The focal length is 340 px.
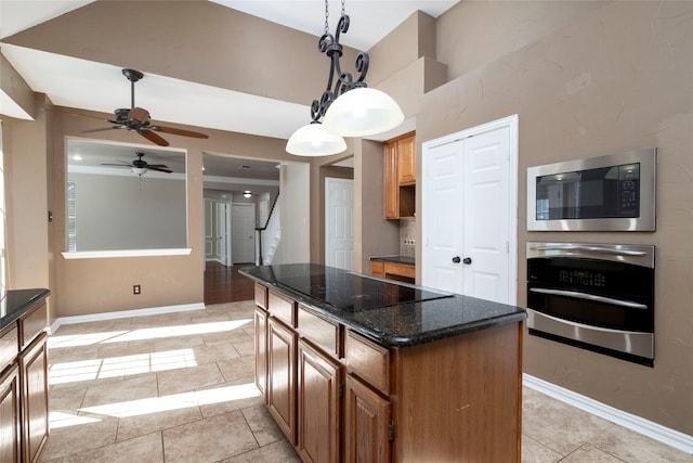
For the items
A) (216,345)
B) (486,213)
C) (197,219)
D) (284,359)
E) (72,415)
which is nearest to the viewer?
(284,359)

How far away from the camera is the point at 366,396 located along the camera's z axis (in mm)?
1145

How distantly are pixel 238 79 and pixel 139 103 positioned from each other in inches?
53.5

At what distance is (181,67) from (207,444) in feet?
10.7

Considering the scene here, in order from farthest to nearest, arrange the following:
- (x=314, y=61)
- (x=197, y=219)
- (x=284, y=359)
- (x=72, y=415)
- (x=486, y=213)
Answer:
(x=197, y=219) > (x=314, y=61) > (x=486, y=213) > (x=72, y=415) > (x=284, y=359)

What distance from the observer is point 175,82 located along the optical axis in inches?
134

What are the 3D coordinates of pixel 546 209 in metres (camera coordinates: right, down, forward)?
(1.43, -0.15, 2.40)

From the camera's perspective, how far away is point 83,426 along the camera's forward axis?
206cm

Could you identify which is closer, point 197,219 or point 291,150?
point 291,150

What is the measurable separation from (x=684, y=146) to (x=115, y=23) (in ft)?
14.2

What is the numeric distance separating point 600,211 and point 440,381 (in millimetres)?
1734

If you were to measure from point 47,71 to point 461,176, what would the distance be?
13.1 ft

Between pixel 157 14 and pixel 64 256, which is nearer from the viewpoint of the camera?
pixel 157 14

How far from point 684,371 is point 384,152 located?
352 centimetres

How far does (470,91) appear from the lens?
293 centimetres

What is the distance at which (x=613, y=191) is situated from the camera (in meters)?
2.04

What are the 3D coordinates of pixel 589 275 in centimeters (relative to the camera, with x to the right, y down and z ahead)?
(157, 29, 216)

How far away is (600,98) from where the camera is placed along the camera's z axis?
6.90 feet

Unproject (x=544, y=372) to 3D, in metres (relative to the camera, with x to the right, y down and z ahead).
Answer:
(1.45, 1.03, 2.46)

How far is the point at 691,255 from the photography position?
177 cm

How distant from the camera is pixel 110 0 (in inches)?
118

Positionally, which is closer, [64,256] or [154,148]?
[64,256]

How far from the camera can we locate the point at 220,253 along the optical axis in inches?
422
